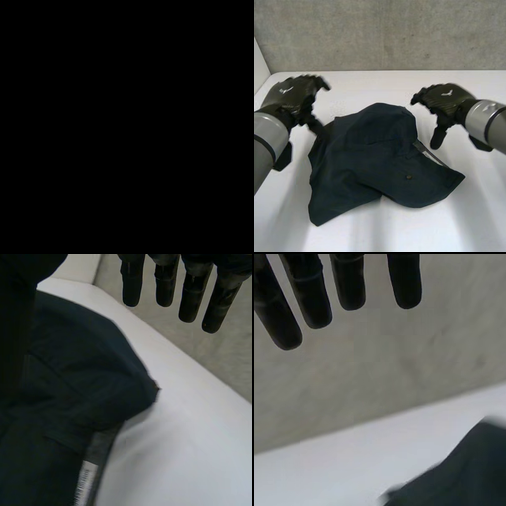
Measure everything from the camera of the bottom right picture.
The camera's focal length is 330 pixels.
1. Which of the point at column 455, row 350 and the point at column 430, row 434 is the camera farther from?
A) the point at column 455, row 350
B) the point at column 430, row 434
A
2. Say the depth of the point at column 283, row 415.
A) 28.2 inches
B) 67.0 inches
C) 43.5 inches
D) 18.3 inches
A
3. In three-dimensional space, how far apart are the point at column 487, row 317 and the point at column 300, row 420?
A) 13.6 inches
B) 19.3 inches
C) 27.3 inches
B
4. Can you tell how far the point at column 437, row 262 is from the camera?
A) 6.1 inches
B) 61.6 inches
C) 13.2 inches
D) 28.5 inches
D
